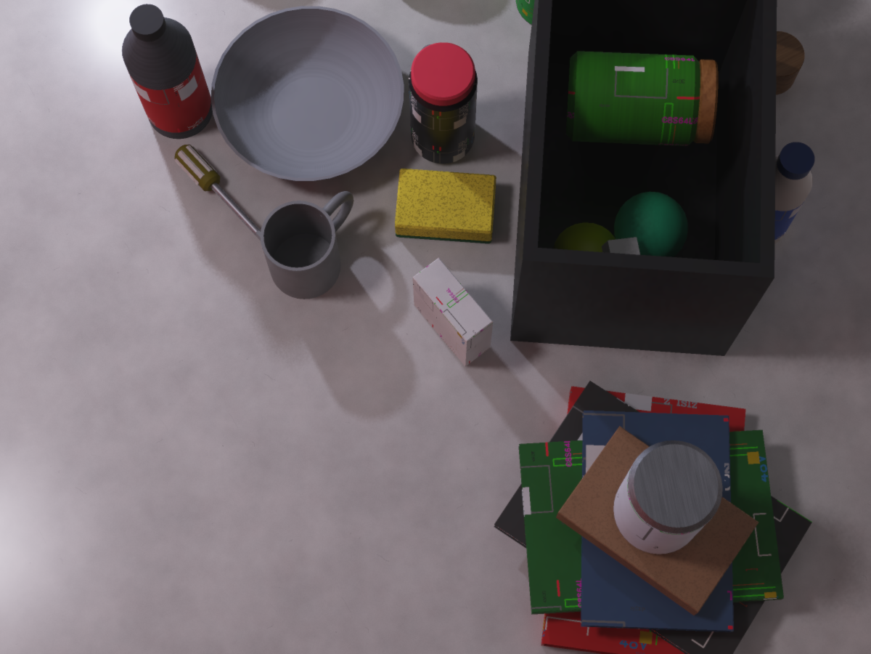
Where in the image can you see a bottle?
[166,73]

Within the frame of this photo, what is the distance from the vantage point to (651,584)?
4.203 feet

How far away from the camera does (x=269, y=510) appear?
1.360 m

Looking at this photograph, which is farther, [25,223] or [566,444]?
[25,223]

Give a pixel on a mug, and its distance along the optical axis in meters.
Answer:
[305,245], 1.432 meters

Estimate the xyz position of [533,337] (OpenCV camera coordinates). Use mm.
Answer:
(91, 10, 1392)

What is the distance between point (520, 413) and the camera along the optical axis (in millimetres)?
1386

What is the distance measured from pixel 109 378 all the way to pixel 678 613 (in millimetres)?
558

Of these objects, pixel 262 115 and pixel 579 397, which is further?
pixel 262 115

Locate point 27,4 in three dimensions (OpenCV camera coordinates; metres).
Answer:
(-0.411, -0.324, 1.515)

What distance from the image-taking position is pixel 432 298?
1335mm

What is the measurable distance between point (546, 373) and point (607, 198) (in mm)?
184

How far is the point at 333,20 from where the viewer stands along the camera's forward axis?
1.464 metres

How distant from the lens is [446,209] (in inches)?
55.71

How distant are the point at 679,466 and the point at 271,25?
1.980 feet

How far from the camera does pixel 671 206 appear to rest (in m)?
1.351

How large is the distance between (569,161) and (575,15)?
0.143 meters

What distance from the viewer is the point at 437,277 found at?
1341 millimetres

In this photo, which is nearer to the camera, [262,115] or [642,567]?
[642,567]
